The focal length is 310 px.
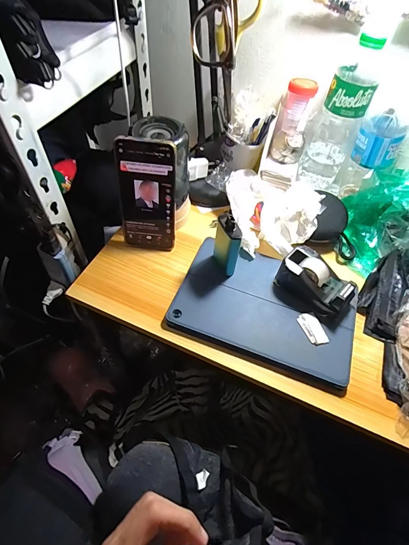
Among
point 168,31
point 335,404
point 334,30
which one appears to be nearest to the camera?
point 335,404

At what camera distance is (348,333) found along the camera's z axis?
409mm

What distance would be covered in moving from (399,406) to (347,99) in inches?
15.51

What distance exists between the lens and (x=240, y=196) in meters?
0.510

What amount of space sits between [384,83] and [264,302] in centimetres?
34.7

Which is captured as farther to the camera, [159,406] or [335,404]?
[159,406]

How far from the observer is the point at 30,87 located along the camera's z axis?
0.325m

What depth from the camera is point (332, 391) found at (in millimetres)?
380

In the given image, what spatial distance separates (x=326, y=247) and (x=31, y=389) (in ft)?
3.024

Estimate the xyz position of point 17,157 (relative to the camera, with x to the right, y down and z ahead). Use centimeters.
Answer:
(-20.3, -12.5, 33.5)

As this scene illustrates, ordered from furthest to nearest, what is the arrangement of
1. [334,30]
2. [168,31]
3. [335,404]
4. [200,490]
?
[168,31] > [334,30] > [335,404] > [200,490]

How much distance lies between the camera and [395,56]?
402 mm

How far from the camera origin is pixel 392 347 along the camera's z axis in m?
0.406

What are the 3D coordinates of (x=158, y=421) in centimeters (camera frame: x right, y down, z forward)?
(-7.4, 24.4, 50.4)

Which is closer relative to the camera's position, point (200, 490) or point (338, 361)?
point (200, 490)

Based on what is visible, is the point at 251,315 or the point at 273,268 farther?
the point at 273,268

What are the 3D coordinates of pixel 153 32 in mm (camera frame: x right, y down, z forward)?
(-82, -385, 494)

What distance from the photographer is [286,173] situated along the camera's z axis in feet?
1.701

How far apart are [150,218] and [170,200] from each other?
4.3 centimetres

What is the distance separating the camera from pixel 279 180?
527 millimetres

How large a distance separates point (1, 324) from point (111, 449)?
55.7 cm

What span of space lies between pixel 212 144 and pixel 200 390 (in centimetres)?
43.2

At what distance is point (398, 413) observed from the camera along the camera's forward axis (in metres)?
0.362
